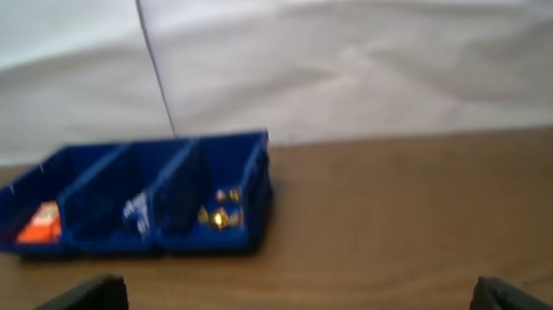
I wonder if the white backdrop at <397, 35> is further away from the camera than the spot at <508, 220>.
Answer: Yes
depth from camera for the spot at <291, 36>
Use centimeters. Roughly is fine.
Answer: Approx. 55 cm
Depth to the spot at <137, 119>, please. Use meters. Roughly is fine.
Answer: Approx. 0.65 m
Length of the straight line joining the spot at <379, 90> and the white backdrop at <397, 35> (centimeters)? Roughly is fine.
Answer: Approx. 8 cm
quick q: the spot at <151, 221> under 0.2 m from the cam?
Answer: No
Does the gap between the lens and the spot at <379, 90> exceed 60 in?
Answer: No
